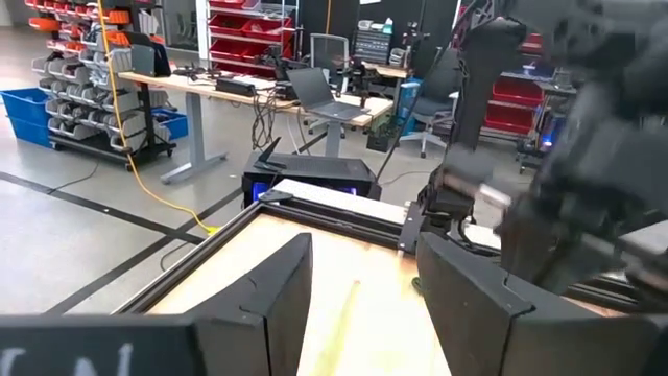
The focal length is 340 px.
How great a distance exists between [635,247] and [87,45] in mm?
3210

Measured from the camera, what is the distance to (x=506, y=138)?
4.085 m

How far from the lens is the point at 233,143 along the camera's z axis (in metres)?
3.632

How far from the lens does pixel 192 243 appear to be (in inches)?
79.67

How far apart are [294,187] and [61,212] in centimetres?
215.1

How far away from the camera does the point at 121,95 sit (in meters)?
2.567

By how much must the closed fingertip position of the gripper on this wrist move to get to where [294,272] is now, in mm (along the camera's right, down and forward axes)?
(-20, -1, -32)

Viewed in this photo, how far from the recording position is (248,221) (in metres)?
0.699

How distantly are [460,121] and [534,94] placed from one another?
13.125 ft

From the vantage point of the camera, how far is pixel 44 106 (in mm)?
2905

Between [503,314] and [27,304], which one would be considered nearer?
[503,314]

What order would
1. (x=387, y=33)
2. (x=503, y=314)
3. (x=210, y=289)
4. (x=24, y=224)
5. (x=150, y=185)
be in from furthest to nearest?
(x=387, y=33) > (x=150, y=185) > (x=24, y=224) > (x=210, y=289) > (x=503, y=314)

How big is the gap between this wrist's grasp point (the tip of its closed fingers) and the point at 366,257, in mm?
541

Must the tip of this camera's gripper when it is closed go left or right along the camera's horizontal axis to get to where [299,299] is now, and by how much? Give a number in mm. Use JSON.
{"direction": "left", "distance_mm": 19}

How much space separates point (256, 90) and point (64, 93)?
5.949ft

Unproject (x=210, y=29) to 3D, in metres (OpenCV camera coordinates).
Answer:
(-1.918, -2.446, 5.095)

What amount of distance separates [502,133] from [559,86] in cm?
76.7

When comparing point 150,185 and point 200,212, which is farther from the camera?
point 150,185

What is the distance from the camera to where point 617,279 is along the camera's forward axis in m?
0.616

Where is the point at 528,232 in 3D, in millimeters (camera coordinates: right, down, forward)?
(128, 28, 224)

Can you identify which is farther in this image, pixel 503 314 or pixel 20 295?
pixel 20 295

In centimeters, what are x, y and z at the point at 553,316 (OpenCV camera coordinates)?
(3.7, 2.1, 5.7)

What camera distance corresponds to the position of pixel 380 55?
183.41 inches

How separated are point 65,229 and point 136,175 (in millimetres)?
756

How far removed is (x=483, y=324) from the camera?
0.068m

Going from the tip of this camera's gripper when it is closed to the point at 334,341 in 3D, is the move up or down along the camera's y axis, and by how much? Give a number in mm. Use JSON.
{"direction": "down", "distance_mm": 186}

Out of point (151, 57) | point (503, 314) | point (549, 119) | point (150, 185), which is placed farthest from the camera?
point (549, 119)
